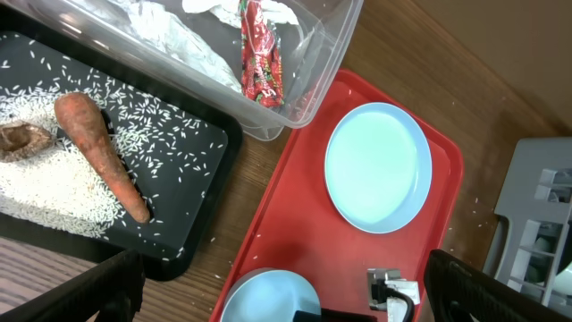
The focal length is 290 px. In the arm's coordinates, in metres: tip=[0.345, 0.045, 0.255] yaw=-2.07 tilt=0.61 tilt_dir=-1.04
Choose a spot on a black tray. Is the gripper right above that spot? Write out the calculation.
Black tray: at (189, 209)
Going straight down, the gripper lands at: (209, 202)
Error right in the image ≈ -0.021 m
Error up in the image ≈ -0.009 m
Image right, in the arm's axes = (cos(yaw), sin(yaw)) = (cos(-2.07), sin(-2.07)) = (-0.479, -0.878)
Image up, in the arm's axes = (-sin(yaw), cos(yaw)) = (0.878, -0.479)
Move = error right × image right + error up × image up = -0.021 × (-0.479, -0.878) + (-0.009) × (0.878, -0.479) = (0.002, 0.023) m
New position = tip + move = (0.345, 0.045) + (0.002, 0.023) = (0.347, 0.068) m
Distance to move = √(0.002² + 0.023²) = 0.023 m
Lined up (within 0.02 m)? 0.023 ≥ 0.02, so no
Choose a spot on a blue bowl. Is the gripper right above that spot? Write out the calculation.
Blue bowl: at (273, 293)
Going straight down, the gripper lands at: (209, 202)
Error right in the image ≈ 0.081 m
Error up in the image ≈ -0.117 m
Image right, in the arm's axes = (cos(yaw), sin(yaw)) = (cos(-2.07), sin(-2.07)) = (-0.479, -0.878)
Image up, in the arm's axes = (-sin(yaw), cos(yaw)) = (0.878, -0.479)
Move = error right × image right + error up × image up = 0.081 × (-0.479, -0.878) + (-0.117) × (0.878, -0.479) = (-0.142, -0.015) m
New position = tip + move = (0.345, 0.045) + (-0.142, -0.015) = (0.203, 0.030) m
Distance to move = √((-0.142)² + (-0.015)²) = 0.143 m
Lined up (within 0.02 m)? 0.143 ≥ 0.02, so no
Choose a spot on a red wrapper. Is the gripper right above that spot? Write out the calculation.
Red wrapper: at (263, 89)
Going straight down, the gripper lands at: (209, 202)
Error right in the image ≈ 0.060 m
Error up in the image ≈ 0.138 m
Image right, in the arm's axes = (cos(yaw), sin(yaw)) = (cos(-2.07), sin(-2.07)) = (-0.479, -0.878)
Image up, in the arm's axes = (-sin(yaw), cos(yaw)) = (0.878, -0.479)
Move = error right × image right + error up × image up = 0.060 × (-0.479, -0.878) + 0.138 × (0.878, -0.479) = (0.092, -0.119) m
New position = tip + move = (0.345, 0.045) + (0.092, -0.119) = (0.437, -0.074) m
Distance to move = √(0.092² + (-0.119)²) = 0.150 m
Lined up (within 0.02 m)? 0.150 ≥ 0.02, so no
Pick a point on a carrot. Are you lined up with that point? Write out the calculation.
Carrot: at (78, 114)
Going straight down, the gripper lands at: (209, 202)
Error right in the image ≈ -0.127 m
Error up in the image ≈ 0.086 m
Image right, in the arm's axes = (cos(yaw), sin(yaw)) = (cos(-2.07), sin(-2.07)) = (-0.479, -0.878)
Image up, in the arm's axes = (-sin(yaw), cos(yaw)) = (0.878, -0.479)
Move = error right × image right + error up × image up = -0.127 × (-0.479, -0.878) + 0.086 × (0.878, -0.479) = (0.136, 0.070) m
New position = tip + move = (0.345, 0.045) + (0.136, 0.070) = (0.481, 0.115) m
Distance to move = √(0.136² + 0.070²) = 0.153 m
Lined up (within 0.02 m)? 0.153 ≥ 0.02, so no
